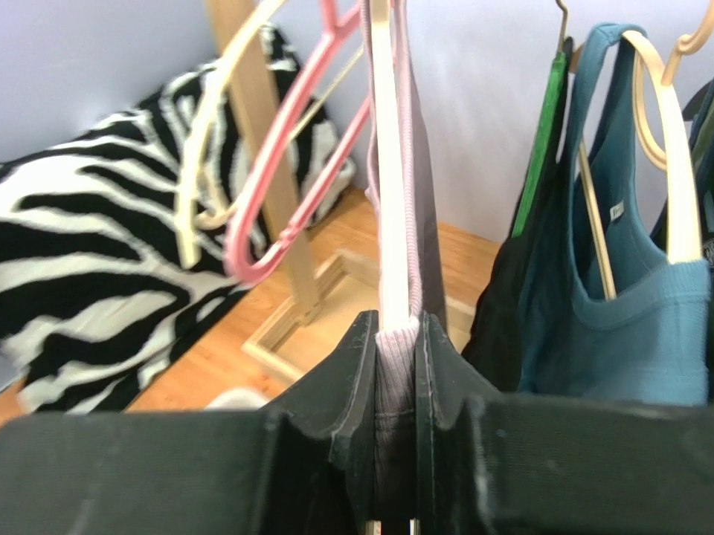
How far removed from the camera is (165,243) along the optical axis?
720mm

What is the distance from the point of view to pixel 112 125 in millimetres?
743

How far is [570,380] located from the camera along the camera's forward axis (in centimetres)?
37.2

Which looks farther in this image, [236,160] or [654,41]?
[236,160]

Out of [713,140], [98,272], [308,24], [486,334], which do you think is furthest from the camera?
[308,24]

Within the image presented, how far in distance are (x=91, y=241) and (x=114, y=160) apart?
117mm

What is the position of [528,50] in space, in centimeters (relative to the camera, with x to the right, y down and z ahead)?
(22.4, -28.3, 60.4)

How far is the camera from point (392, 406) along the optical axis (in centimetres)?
10.6

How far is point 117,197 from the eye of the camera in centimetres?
68.5

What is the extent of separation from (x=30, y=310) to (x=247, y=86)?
1.421 feet

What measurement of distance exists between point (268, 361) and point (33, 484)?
0.683m

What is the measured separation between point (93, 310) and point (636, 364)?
0.678 m

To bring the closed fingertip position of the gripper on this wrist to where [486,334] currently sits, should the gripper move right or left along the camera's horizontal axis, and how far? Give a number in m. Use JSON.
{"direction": "right", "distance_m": 0.066}

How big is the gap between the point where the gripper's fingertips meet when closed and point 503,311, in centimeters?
15.5

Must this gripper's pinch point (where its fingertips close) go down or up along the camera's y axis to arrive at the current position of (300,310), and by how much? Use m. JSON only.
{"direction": "down", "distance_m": 0.050}

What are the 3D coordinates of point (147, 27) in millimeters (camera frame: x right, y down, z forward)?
(-334, -387, 791)

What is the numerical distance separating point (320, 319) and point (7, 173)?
1.535 feet

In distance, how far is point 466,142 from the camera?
2.504ft

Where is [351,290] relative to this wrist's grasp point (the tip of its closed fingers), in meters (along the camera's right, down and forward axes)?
(-0.018, 0.022, 0.675)

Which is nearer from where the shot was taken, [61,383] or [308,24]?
[61,383]

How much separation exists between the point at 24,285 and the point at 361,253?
1.634ft

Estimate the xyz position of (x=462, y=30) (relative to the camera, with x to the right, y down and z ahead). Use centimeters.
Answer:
(14.7, -32.6, 64.5)

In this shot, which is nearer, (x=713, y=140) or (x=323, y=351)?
(x=713, y=140)

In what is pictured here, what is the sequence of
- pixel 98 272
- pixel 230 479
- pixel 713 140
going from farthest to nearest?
1. pixel 98 272
2. pixel 713 140
3. pixel 230 479

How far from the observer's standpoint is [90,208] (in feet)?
2.185

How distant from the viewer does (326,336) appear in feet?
2.516

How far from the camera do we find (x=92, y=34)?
2.417 ft
